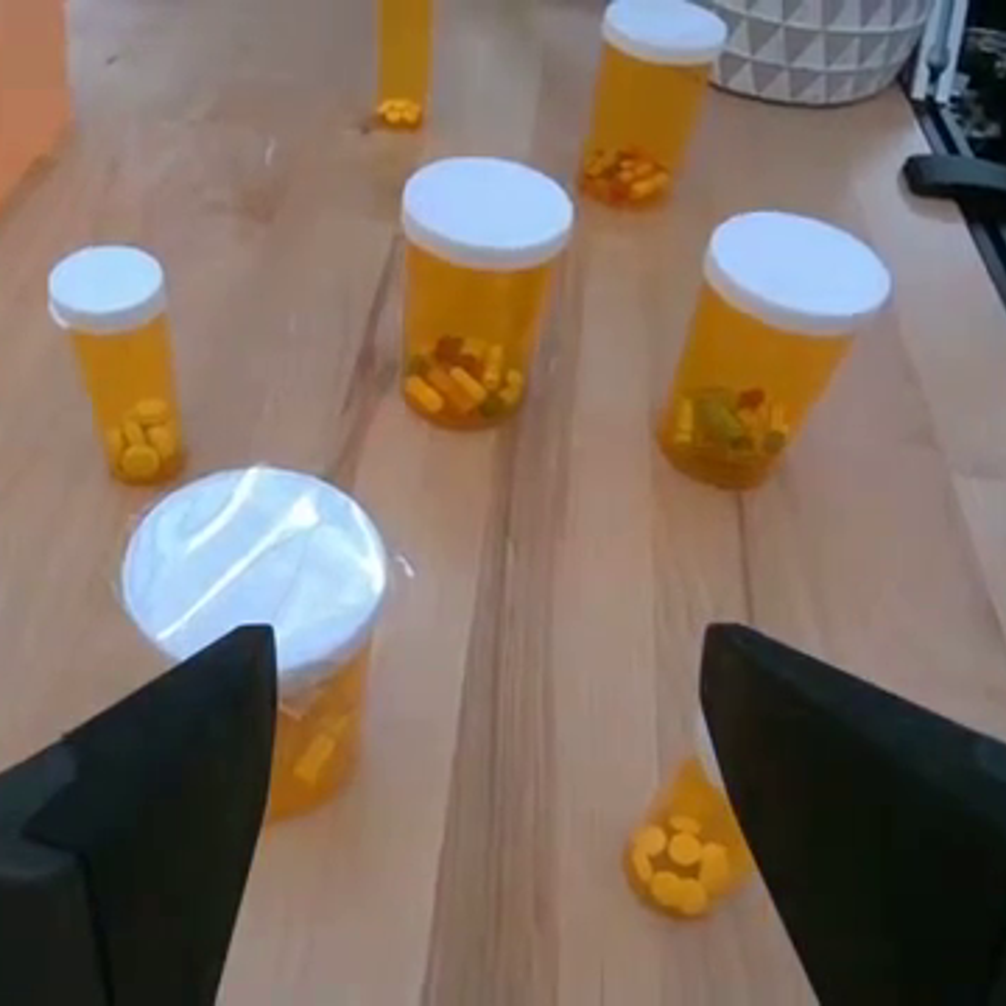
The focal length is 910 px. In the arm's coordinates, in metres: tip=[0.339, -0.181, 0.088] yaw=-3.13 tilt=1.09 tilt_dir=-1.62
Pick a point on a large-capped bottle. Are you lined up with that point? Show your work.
Large-capped bottle: at (255, 571)
Going straight down, the gripper lands at: (412, 923)
Gap right in the picture ≈ -0.034 m
Gap up in the picture ≈ 0.035 m
Picture right, in the arm's axes = (cos(yaw), sin(yaw)) = (cos(-3.13), sin(-3.13)) = (-1.000, -0.012)
Picture up, in the arm's axes = (-sin(yaw), cos(yaw)) = (0.012, -1.000)
Move = gap right · picture right + gap up · picture up = -0.034 · (-1.000, -0.012) + 0.035 · (0.012, -1.000) = (0.034, -0.035) m
New position = tip + move = (0.339, -0.181) + (0.034, -0.035) = (0.373, -0.216) m
Length of the move = √(0.034² + (-0.035)²) = 0.049 m
Lined up (within 0.02 m)? 0.049 ≥ 0.02, so no
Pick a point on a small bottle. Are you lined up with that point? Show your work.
Small bottle: at (686, 845)
Going straight down, the gripper lands at: (412, 923)
Gap right in the picture ≈ 0.055 m
Gap up in the picture ≈ 0.014 m
Picture right, in the arm's axes = (cos(yaw), sin(yaw)) = (cos(-3.13), sin(-3.13)) = (-1.000, -0.012)
Picture up, in the arm's axes = (-sin(yaw), cos(yaw)) = (0.012, -1.000)
Move = gap right · picture right + gap up · picture up = 0.055 · (-1.000, -0.012) + 0.014 · (0.012, -1.000) = (-0.055, -0.015) m
New position = tip + move = (0.339, -0.181) + (-0.055, -0.015) = (0.284, -0.196) m
Length of the move = √((-0.055)² + (-0.015)²) = 0.057 m
Lined up (within 0.02 m)? 0.057 ≥ 0.02, so no
